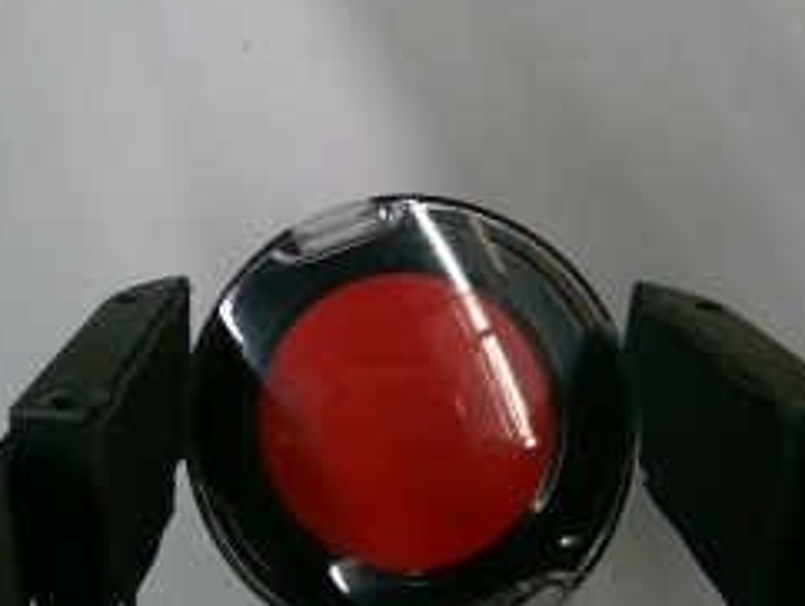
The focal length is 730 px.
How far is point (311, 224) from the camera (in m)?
0.088
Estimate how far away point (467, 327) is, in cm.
8.5
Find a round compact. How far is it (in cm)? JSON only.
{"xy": [410, 411], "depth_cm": 8.3}
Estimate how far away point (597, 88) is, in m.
0.155
